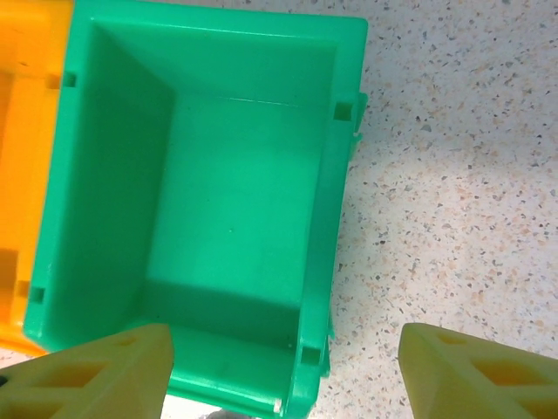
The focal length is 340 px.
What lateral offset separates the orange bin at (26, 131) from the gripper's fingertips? It comes to 17.4 centimeters left.
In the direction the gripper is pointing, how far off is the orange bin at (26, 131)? 16.0 centimeters along the approach axis.
